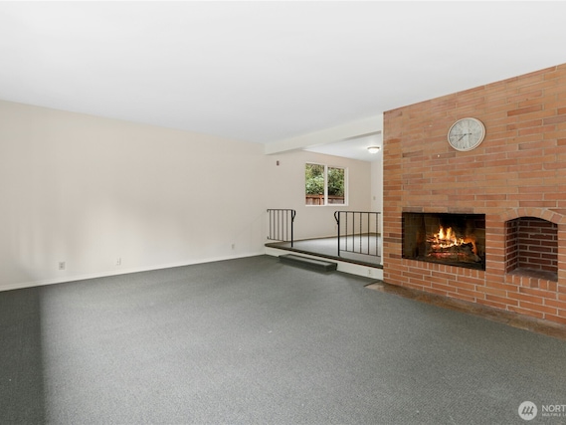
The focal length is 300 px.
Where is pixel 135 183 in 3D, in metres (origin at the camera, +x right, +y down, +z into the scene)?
(-2.38, -0.47, 4.97)

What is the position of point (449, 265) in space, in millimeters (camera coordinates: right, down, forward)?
(2002, 634, 3586)

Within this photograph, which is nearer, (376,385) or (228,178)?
(376,385)

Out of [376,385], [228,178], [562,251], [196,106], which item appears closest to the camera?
[376,385]

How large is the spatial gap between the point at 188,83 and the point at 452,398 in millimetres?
3601

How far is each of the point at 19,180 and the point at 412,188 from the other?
5177mm

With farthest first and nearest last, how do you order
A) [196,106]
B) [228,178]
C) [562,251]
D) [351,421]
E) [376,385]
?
[228,178]
[196,106]
[562,251]
[376,385]
[351,421]

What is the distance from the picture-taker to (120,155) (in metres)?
4.83

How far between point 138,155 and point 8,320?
284cm

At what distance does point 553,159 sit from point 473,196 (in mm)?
763

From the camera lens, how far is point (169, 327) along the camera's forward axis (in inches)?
110

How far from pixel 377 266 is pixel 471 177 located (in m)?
1.73

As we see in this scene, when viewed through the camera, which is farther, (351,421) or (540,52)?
(540,52)

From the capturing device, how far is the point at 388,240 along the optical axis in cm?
420

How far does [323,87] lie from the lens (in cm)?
345

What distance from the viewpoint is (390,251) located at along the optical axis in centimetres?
419

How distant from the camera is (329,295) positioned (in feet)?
12.2

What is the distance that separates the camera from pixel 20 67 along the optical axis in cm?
300

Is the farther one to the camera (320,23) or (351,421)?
(320,23)

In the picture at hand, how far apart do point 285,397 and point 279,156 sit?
571cm

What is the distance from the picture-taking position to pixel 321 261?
205 inches

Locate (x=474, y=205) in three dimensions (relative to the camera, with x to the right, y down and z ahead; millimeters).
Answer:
(2164, -78, 3347)

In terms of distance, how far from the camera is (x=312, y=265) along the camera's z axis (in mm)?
5101
